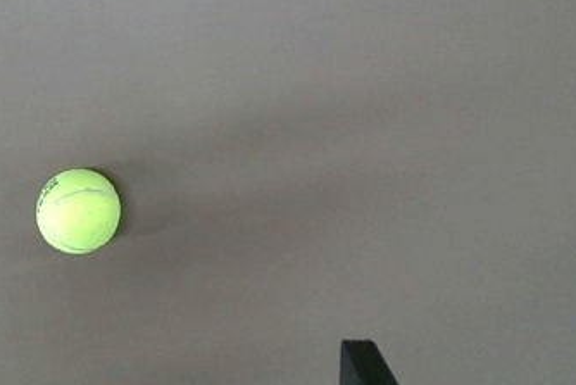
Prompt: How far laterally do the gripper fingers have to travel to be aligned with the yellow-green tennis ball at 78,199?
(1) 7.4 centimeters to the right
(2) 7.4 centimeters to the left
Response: 2

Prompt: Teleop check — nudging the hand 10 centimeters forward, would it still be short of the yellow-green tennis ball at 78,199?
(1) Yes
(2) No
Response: 1

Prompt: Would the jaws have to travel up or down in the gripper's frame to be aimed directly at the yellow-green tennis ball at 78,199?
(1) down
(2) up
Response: 1

